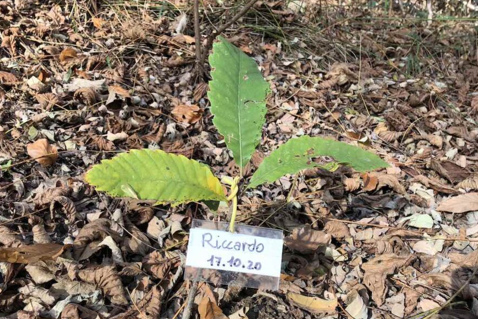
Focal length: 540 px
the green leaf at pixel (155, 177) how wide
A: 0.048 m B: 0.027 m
A
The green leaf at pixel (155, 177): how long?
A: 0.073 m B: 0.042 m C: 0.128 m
C
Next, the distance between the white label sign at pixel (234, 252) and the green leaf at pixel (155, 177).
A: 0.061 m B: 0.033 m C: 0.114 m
C
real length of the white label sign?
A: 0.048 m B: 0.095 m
B
